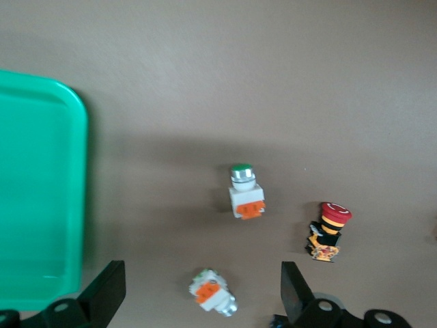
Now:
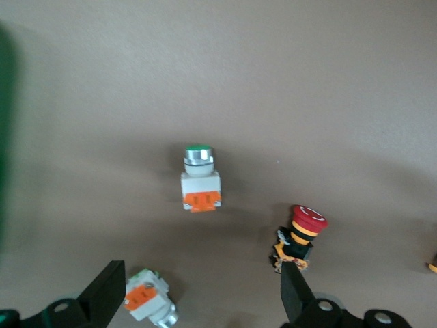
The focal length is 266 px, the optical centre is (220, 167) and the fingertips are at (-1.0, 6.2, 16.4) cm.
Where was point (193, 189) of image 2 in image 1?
[242, 201]
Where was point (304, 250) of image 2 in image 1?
[335, 238]
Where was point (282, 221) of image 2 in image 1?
[313, 217]
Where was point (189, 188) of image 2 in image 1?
[239, 201]
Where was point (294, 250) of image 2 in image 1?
[326, 239]
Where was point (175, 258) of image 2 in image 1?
[228, 257]
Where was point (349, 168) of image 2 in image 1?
[363, 167]
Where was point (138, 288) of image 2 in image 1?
[205, 285]
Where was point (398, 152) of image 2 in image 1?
[403, 149]
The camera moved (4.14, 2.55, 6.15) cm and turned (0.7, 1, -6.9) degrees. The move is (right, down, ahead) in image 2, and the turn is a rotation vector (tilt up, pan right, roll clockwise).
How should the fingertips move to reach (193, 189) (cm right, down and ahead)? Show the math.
Same point in image 1: (242, 201)
Lens distortion: small
Without the rotation = (242, 201) rotated by (-0.7, -1, 6.9) degrees = (233, 206)
Disparity in x = 233 - 193 = 40 px
Pixels from centre = 233 - 220 = 13 px
Depth = (focal length * move right - pixels from centre * move ahead) / disparity = (266 * 4.14 - 13 * 6.15) / 40 = (1101.24 - 79.95) / 40 = 1021.29 / 40 = 25.5 cm
Right of the camera = (x - centre x) * depth / focal length = (193 - 220) * 25.5 / 266 = -2.6 cm
Down from the camera = (y - centre y) * depth / focal length = (189 - 167) * 25.5 / 266 = 2.1 cm
Offset = (right, down, depth) - fingertips = (-2.6, 2.1, 25.5) - (-1.0, 6.2, 16.4) = (-1.6, -4.1, 9.1) cm
Between the fingers? no
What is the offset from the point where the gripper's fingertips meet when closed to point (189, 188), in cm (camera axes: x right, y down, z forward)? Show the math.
Same point in image 1: (239, 201)
Lens distortion: small
Without the rotation = (239, 201) rotated by (-0.7, -1, 6.9) degrees = (230, 206)
Disparity in x = 230 - 189 = 41 px
Pixels from centre = 230 - 220 = 10 px
Depth = (focal length * move right - pixels from centre * move ahead) / disparity = (266 * 4.14 - 10 * 6.15) / 41 = (1101.24 - 61.5) / 41 = 1039.74 / 41 = 25.4 cm
Right of the camera = (x - centre x) * depth / focal length = (189 - 220) * 25.4 / 266 = -3.0 cm
Down from the camera = (y - centre y) * depth / focal length = (188 - 167) * 25.4 / 266 = 2.0 cm
Offset = (right, down, depth) - fingertips = (-3.0, 2.0, 25.4) - (-1.0, 6.2, 16.4) = (-2.0, -4.2, 9.0) cm
Between the fingers? no
